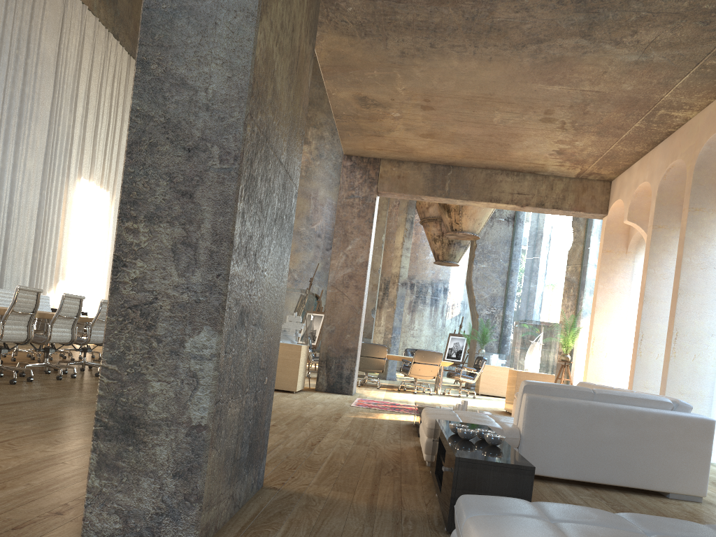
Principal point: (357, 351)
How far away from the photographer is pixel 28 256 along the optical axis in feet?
48.3

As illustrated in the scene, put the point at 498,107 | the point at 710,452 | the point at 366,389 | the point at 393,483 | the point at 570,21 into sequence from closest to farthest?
the point at 393,483 < the point at 710,452 < the point at 570,21 < the point at 498,107 < the point at 366,389

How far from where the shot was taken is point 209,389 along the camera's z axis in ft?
7.40

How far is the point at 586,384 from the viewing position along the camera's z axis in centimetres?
673

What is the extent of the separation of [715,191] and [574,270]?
7.18 m

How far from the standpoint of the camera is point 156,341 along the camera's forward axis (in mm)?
2270

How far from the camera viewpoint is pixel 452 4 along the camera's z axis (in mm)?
5313

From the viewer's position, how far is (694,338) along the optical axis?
683 cm

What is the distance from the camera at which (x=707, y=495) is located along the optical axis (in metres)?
4.74

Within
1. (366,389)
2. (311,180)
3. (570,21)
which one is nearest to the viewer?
(570,21)

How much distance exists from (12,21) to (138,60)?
1413 cm

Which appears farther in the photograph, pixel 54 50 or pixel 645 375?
pixel 54 50

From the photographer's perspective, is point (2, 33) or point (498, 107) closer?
point (498, 107)

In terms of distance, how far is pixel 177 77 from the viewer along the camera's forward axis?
2.26 metres

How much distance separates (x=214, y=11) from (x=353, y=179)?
25.7 ft

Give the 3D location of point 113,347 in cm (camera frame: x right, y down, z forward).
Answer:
(-91, -2, 228)

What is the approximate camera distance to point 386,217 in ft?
55.2

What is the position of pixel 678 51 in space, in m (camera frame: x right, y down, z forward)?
(2.94, -2.75, 5.63)

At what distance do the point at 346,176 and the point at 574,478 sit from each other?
6.87 m

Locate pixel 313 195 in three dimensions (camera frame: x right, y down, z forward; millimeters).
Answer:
(-1721, -6054, 23824)

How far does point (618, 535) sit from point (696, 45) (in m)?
5.43

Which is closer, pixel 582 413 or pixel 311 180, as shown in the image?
pixel 582 413

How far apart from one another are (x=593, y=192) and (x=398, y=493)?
775 centimetres
